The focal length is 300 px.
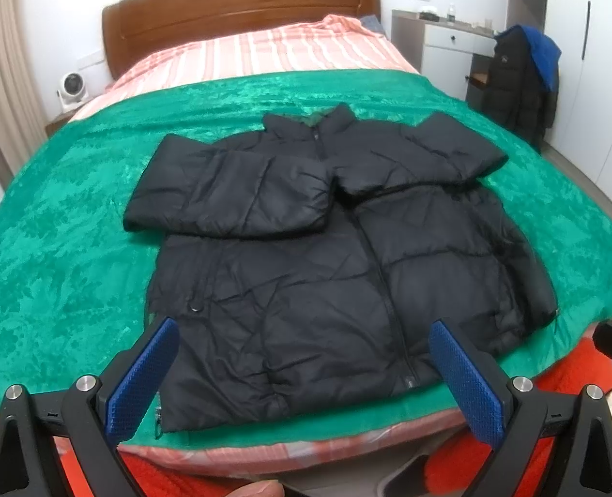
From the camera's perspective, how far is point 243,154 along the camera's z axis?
456 millimetres

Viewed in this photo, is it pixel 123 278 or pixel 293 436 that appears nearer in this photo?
pixel 293 436

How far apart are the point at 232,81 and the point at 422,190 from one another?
38.80 inches

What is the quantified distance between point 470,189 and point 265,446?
1.520 feet

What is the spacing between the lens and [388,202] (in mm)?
398

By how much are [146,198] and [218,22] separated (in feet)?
5.640

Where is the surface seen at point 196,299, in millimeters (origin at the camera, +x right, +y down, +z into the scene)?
(-118, 56, 307)

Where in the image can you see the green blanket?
(39,253)

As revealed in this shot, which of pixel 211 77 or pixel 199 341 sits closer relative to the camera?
pixel 199 341

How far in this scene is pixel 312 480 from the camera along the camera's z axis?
558 millimetres

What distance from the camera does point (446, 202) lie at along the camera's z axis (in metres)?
0.384

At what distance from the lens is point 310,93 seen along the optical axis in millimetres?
883

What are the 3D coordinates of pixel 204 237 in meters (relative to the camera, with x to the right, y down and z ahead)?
(-0.137, -0.014, 0.387)

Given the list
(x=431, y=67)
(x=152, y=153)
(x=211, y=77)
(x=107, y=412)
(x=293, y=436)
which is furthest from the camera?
(x=431, y=67)

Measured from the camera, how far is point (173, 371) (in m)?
0.250

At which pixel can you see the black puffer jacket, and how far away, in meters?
[330,263], 0.331 meters

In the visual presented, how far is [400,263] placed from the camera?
322 mm

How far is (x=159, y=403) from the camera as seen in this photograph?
0.818 ft

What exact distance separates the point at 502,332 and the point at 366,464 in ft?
1.749
